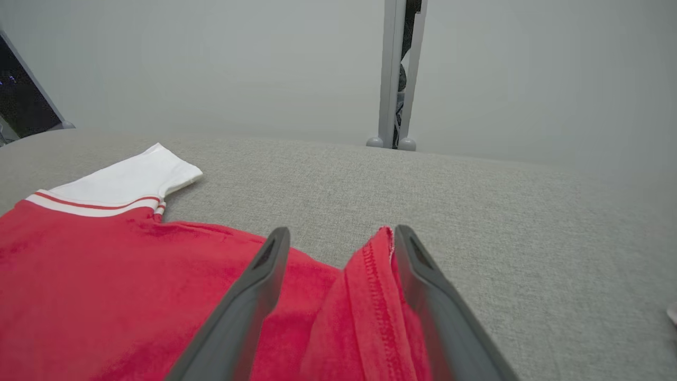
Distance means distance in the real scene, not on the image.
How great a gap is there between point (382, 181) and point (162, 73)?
2.140 feet

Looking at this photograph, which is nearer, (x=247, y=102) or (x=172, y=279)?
(x=172, y=279)

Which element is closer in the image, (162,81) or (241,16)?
(241,16)

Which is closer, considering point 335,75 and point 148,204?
point 148,204

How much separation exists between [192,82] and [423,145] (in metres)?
0.554

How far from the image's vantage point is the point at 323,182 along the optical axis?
26.0 cm

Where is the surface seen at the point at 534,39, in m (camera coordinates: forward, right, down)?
(0.414, 0.321, -0.280)

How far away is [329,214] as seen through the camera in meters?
0.222

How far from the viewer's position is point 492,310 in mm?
151

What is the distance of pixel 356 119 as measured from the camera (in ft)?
1.884

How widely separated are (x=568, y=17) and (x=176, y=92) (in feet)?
2.611

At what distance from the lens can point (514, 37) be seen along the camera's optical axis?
0.421 m

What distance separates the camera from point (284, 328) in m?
0.143

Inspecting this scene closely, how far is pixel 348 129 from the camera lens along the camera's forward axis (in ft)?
1.947

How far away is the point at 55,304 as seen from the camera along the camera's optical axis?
0.165m

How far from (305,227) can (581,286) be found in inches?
7.52

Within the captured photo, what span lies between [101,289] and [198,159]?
0.172 m

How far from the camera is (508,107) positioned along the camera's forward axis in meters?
0.488

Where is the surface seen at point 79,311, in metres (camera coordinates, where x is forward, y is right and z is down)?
(0.161, -0.168, 0.065)

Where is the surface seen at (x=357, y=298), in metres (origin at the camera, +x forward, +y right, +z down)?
(0.140, 0.010, 0.047)

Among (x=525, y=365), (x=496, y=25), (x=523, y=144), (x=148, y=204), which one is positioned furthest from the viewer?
(x=523, y=144)

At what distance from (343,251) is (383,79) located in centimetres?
43.9

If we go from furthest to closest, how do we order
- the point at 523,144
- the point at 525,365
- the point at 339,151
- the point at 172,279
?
the point at 523,144, the point at 339,151, the point at 172,279, the point at 525,365
